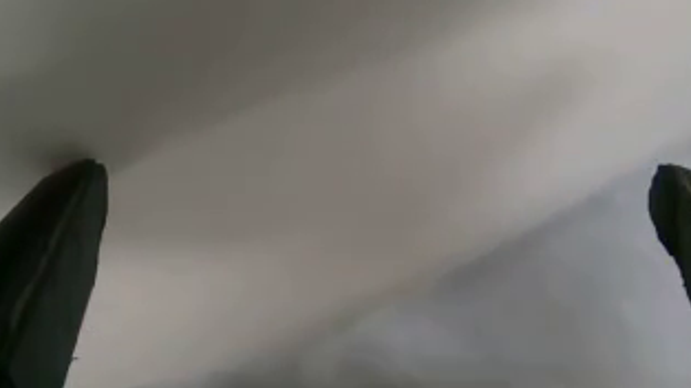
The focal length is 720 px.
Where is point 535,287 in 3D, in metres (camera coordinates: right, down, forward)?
(0.168, 0.083, 0.643)

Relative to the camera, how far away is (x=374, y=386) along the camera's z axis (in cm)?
68.0

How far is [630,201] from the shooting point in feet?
2.037

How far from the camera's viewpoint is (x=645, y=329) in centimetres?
61.0

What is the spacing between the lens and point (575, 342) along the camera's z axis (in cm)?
62.7

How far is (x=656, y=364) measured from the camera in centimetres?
60.5

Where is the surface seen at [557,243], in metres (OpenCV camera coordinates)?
(0.186, 0.044, 0.640)

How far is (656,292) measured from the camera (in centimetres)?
61.1

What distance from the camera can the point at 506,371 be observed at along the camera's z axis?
2.110 ft

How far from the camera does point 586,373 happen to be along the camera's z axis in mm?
621

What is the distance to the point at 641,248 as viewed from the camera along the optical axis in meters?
0.617

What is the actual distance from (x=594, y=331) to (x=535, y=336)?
0.050m

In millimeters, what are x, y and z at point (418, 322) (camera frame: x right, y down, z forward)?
(67, 120, 673)
